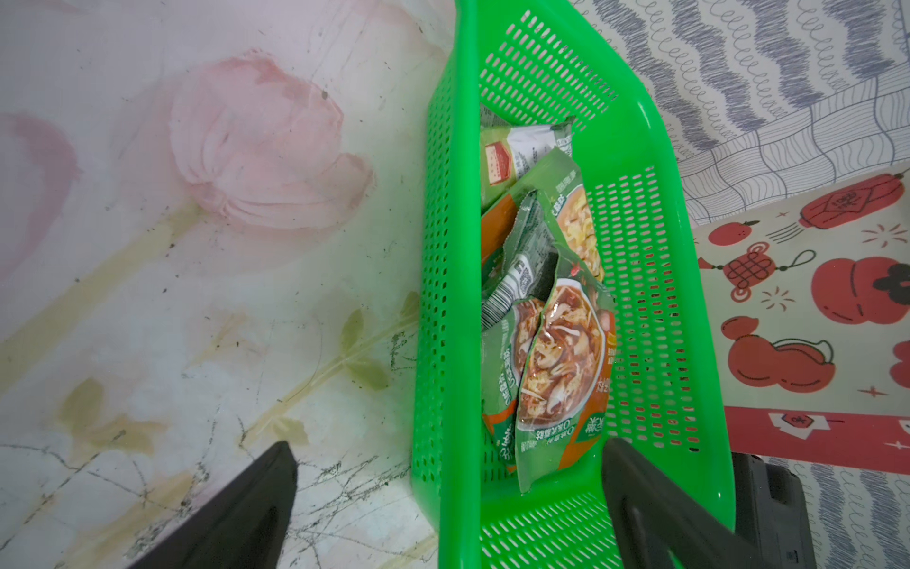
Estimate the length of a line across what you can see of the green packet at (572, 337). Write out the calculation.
Actual size ~ 14.6 cm
Edge pixels: (551, 473), (584, 265)
Apparent size = sqrt((584 - 551)**2 + (473 - 265)**2) = 211 px
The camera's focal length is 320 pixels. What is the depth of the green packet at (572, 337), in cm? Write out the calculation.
Depth = focal length * actual size / apparent size = 320 * 14.6 / 211 = 22.1 cm
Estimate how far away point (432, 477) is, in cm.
16.3
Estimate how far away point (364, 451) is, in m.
0.187
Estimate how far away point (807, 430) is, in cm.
27.3
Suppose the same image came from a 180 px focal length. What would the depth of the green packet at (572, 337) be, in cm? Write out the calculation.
Depth = focal length * actual size / apparent size = 180 * 14.6 / 211 = 12.5 cm
